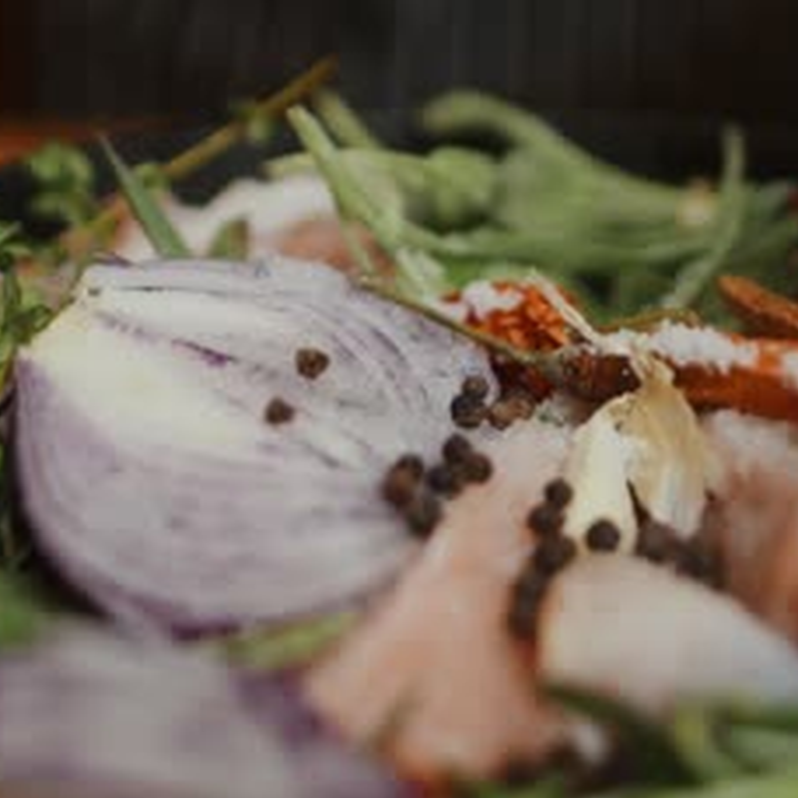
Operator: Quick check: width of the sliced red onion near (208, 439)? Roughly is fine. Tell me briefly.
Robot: I'd put it at 0.07 meters.
